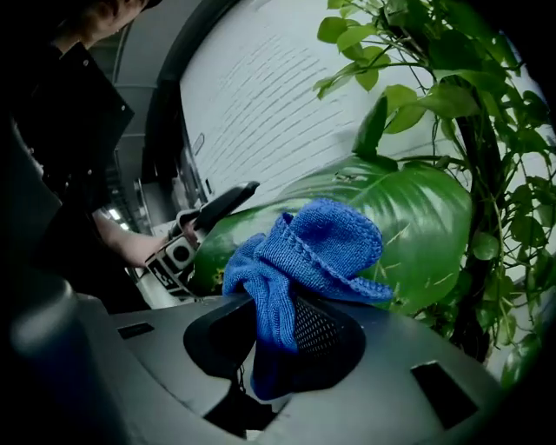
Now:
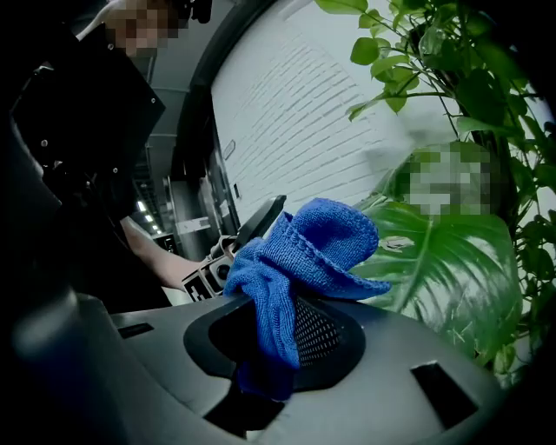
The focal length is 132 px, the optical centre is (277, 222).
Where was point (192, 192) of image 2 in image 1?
[165, 194]
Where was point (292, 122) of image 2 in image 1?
[261, 109]
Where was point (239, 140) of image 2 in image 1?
[208, 133]
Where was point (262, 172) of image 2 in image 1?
[233, 164]
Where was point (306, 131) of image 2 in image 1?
[276, 117]
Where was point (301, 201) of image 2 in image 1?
[275, 190]
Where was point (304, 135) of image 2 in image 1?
[274, 121]
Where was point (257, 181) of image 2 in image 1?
[229, 174]
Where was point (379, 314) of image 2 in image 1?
on the gripper
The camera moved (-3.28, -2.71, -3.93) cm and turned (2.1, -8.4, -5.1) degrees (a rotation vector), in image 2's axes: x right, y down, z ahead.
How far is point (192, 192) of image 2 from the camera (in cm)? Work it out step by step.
In image 1: (165, 194)
Lens distortion: too large to triangulate
Depth ≈ 288.3 cm
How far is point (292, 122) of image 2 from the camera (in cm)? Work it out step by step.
In image 1: (261, 109)
Lens distortion: too large to triangulate
Depth ≈ 73.6 cm
